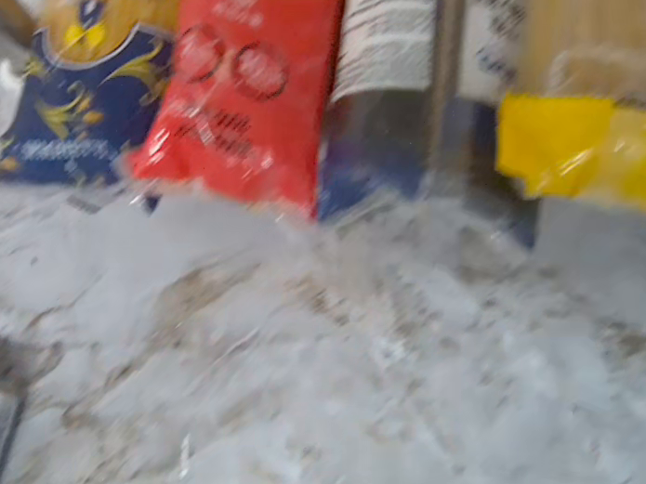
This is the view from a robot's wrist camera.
<question>farther from camera: the spot at pixel (529, 8) or the spot at pixel (619, 132)?</question>
<answer>the spot at pixel (529, 8)</answer>
<question>Is the separation between the spot at pixel (484, 458) and the camera under 0.2 m?</question>
<answer>no</answer>
<question>Distance from the spot at pixel (220, 442) to the spot at pixel (602, 309)?</question>
<answer>0.178 m</answer>
<question>How far off is the spot at pixel (602, 309) from whoever took this picture?</question>
<answer>0.289 m</answer>
<question>What's the camera depth reading for the spot at pixel (113, 19)?</question>
<answer>0.257 m</answer>
<question>I'd like the distance from the camera to the spot at pixel (571, 378).</question>
<answer>0.282 m</answer>
<question>Measure how far the spot at pixel (484, 458) and the spot at pixel (571, 378) are from each other.</question>
<answer>0.048 m</answer>
<question>Are the camera and the spot at pixel (220, 442) separated by more than 0.63 m?</question>
<answer>no</answer>
